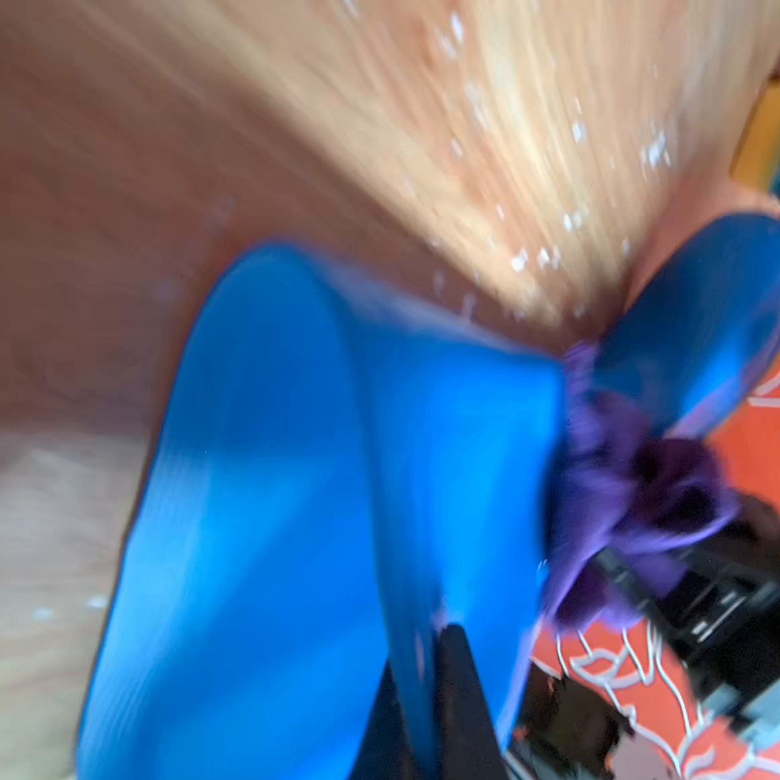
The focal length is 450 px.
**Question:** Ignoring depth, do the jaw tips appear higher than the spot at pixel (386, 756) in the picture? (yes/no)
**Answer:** yes

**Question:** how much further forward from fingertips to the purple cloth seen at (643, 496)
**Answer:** roughly 11.7 cm

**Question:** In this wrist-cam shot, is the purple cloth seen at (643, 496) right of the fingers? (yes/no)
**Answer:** yes

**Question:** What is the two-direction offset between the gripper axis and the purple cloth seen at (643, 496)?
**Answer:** right: 10.7 cm; down: 5.7 cm

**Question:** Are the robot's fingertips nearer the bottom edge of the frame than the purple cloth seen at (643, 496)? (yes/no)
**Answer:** yes

